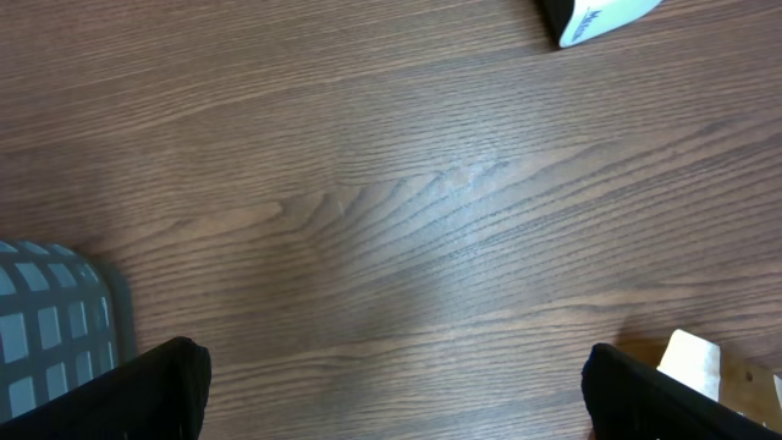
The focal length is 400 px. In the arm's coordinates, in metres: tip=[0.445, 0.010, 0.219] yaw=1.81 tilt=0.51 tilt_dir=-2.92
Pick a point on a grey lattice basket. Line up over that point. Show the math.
Grey lattice basket: at (66, 318)
Spot straight below the gripper: (388, 278)
Offset right in the picture ≈ -0.191 m
Offset up in the picture ≈ -0.017 m
Picture right, in the arm's axes = (cos(yaw), sin(yaw)) = (cos(1.81), sin(1.81)) = (-0.237, 0.972)
Picture up, in the arm's axes = (-sin(yaw), cos(yaw)) = (-0.972, -0.237)
Move = offset right * picture right + offset up * picture up = -0.191 * (-0.237, 0.972) + (-0.017) * (-0.972, -0.237) = (0.062, -0.182) m
New position = tip + move = (0.445, 0.010) + (0.062, -0.182) = (0.507, -0.172) m
Distance to move = sqrt(0.062^2 + (-0.182)^2) = 0.192 m
Already lined up (within 0.02 m)? 0.192 >= 0.02, so no
